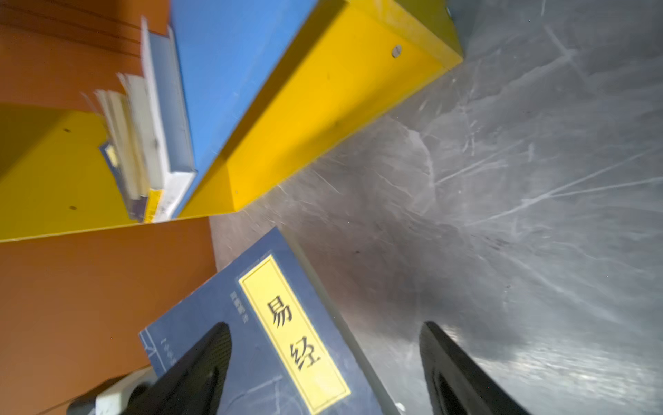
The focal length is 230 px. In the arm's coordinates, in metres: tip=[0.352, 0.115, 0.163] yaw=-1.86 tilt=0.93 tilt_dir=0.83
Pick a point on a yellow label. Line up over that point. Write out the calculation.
Yellow label: pixel (314, 372)
Spot straight below the gripper: (462, 253)
Offset right in the picture ~ -0.034 m
Offset up in the picture ~ -0.051 m
Picture right, in the arm's axes = (cos(yaw), sin(yaw)) = (cos(-1.86), sin(-1.86)) = (-0.285, -0.958)
Picture up, in the arm's axes = (-sin(yaw), cos(yaw)) = (0.958, -0.285)
Move = offset right * picture right + offset up * picture up = -0.034 * (-0.285, -0.958) + (-0.051) * (0.958, -0.285) = (-0.039, 0.047) m
Target = tip + move = (0.352, 0.115) + (-0.039, 0.047) = (0.313, 0.162) m
Length of the move = sqrt((-0.039)**2 + 0.047**2) = 0.061 m
Lined up already (within 0.02 m)? 0.061 >= 0.02, so no
